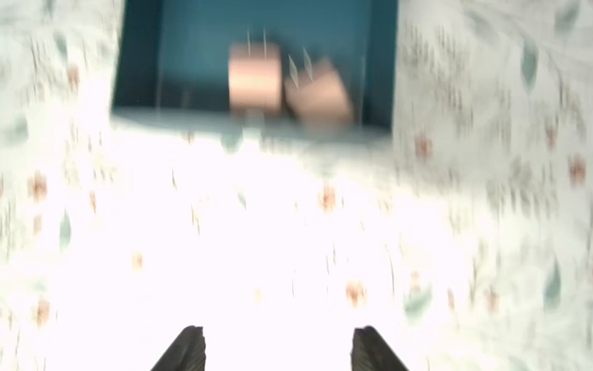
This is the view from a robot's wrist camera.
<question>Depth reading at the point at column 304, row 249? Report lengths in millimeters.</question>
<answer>About 251 mm.</answer>
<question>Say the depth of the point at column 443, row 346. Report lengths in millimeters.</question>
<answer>About 252 mm.</answer>
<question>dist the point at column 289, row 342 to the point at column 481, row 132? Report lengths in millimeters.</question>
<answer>About 230 mm.</answer>
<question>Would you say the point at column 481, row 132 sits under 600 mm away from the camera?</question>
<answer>Yes.</answer>
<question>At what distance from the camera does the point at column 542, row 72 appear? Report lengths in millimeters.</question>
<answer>About 263 mm.</answer>
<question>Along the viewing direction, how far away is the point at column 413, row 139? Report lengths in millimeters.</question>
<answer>About 258 mm.</answer>
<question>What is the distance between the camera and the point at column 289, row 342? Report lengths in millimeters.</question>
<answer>About 247 mm.</answer>
